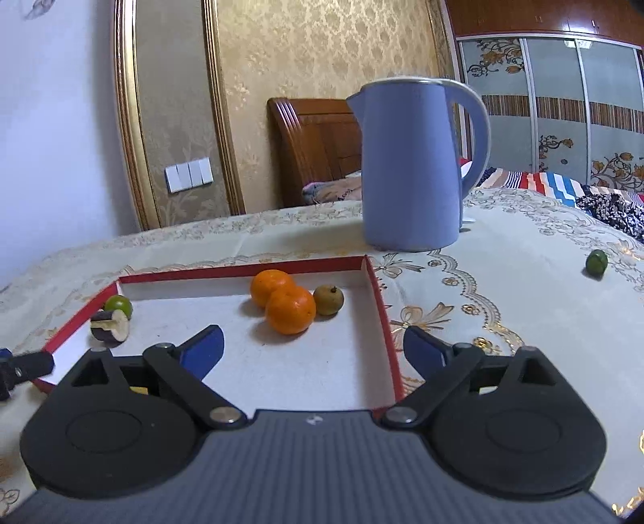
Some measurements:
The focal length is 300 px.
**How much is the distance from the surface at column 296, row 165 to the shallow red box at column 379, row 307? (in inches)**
About 42.3 in

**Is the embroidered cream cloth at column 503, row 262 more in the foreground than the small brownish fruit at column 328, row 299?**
No

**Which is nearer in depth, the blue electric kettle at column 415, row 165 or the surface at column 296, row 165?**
The blue electric kettle at column 415, row 165

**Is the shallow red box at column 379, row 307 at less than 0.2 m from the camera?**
No

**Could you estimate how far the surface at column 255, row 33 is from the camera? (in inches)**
About 41.9 in

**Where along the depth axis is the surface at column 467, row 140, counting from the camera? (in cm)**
About 299.7 cm

